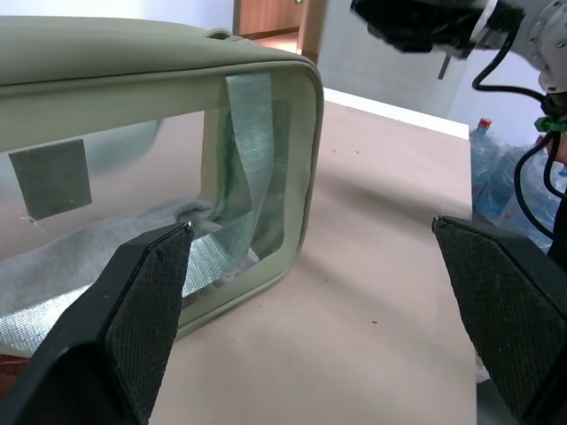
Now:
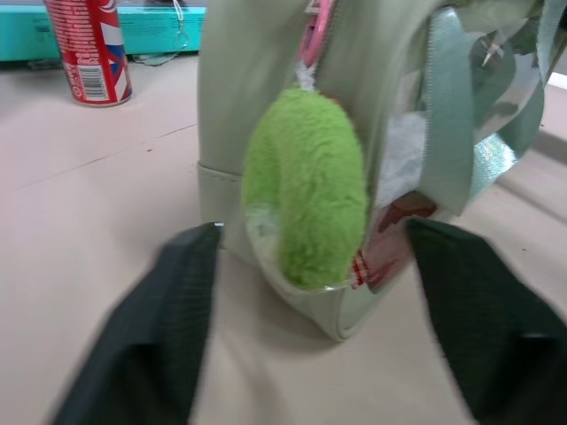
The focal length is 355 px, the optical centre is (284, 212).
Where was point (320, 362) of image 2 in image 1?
out of view
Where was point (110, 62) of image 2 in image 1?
out of view
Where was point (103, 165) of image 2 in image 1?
out of view
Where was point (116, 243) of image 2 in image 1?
out of view
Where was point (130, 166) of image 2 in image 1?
out of view
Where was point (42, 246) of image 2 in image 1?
out of view
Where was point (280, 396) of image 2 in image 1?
out of view
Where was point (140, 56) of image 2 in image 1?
out of view
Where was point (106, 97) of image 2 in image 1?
out of view
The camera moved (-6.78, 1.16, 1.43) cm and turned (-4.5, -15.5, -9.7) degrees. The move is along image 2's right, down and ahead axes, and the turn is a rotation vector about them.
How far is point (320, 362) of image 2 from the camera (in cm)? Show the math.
Same point in image 1: out of view, so can't triangulate
Estimated depth ≈ 16.6 cm
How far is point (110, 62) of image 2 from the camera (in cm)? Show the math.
Same point in image 1: out of view, so can't triangulate
Estimated depth ≈ 31.2 cm
